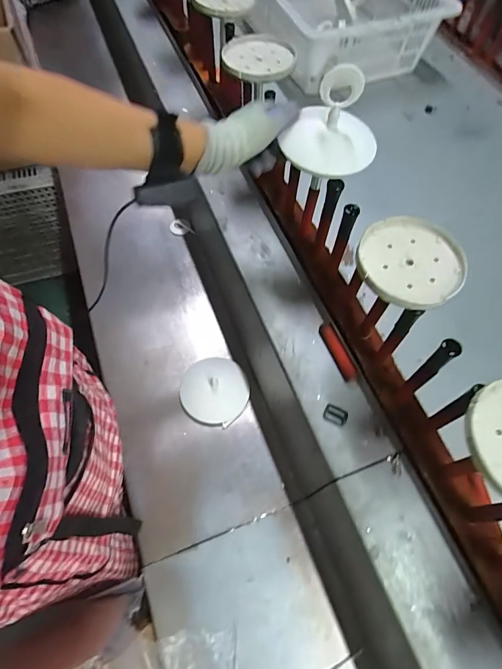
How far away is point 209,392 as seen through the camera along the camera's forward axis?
0.682 m

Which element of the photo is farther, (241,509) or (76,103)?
(241,509)

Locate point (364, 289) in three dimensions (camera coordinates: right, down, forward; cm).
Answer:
(17.9, -7.1, 60.4)

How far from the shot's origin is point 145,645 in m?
0.490

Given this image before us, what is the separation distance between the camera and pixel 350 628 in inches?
21.24

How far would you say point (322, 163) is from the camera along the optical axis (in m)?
0.457

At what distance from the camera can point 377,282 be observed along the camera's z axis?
39.0cm

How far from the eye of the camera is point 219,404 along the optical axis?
0.676 meters

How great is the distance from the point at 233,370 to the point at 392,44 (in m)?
0.789

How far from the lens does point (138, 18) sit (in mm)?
1002

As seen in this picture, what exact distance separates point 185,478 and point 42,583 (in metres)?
0.259

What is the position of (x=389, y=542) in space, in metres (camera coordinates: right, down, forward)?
(0.161, 0.242, 0.446)

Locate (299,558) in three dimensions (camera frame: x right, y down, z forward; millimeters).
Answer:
(75, 344, 589)

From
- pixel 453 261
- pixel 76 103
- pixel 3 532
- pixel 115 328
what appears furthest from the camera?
pixel 115 328

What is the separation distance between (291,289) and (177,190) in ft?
0.811

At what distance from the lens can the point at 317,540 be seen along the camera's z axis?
0.591 m

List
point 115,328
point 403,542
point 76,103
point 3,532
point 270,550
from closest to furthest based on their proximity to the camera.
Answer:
point 3,532
point 76,103
point 403,542
point 270,550
point 115,328

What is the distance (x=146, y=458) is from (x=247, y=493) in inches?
7.24

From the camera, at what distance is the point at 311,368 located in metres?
0.544

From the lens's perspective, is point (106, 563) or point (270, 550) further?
point (270, 550)

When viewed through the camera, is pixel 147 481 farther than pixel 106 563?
Yes

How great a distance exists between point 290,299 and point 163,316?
0.341m

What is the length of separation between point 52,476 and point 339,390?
0.367m
